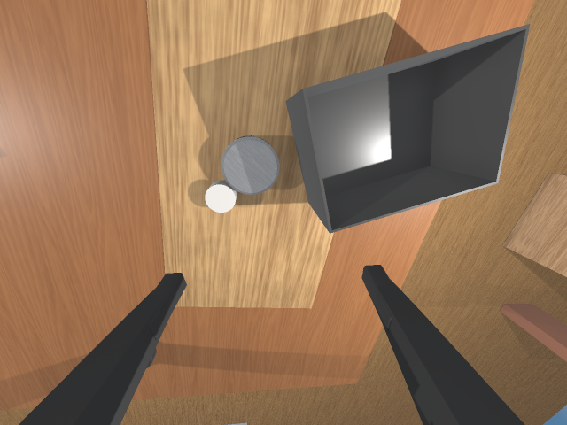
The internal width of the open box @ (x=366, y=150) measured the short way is 0.160 m.
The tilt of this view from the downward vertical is 25°.
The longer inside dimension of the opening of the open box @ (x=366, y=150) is 0.226 m.
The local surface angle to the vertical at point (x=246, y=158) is 90°.
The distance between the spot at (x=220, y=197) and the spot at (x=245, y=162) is 0.069 m.
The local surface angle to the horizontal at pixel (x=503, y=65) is 90°.
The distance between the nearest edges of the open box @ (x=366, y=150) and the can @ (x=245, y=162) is 0.034 m.
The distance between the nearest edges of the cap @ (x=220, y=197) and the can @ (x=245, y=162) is 0.004 m.
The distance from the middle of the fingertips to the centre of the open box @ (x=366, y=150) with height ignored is 0.185 m.
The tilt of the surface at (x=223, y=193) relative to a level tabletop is 0°.
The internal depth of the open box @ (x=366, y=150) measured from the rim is 0.111 m.
